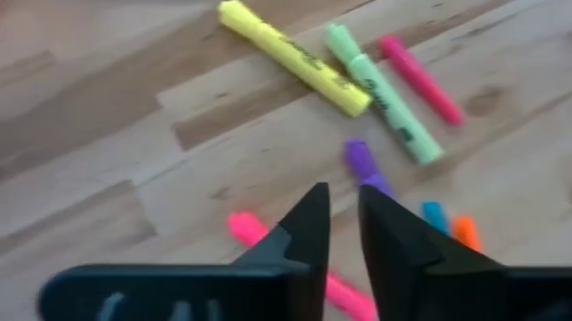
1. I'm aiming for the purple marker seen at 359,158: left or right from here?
right
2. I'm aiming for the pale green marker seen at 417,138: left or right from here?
right
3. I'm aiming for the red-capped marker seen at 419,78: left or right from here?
right
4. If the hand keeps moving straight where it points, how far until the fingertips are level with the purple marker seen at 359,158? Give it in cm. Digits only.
11.6
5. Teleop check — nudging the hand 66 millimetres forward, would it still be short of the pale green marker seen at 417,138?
yes
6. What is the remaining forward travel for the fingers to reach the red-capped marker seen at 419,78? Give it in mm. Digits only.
150
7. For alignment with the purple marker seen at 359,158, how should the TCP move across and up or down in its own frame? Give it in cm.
right: 1.8; down: 3.1
